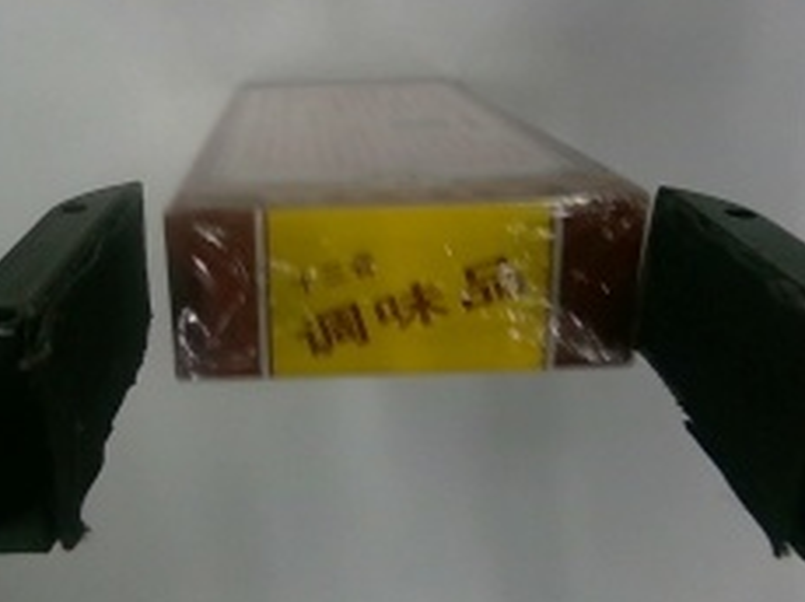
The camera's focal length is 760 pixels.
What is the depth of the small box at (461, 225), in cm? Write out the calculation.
Physical size ≈ 5.5 cm
Edges: (166, 232), (645, 222)
Size in pixels = √((645 - 166)² + (232 - 222)²) = 479 px
Distance = focal length · physical size / size in pixels = 760 · 5.5 / 479 = 8.7 cm
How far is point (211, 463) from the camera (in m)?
0.238
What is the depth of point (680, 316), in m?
0.090
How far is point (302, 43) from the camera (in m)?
0.203
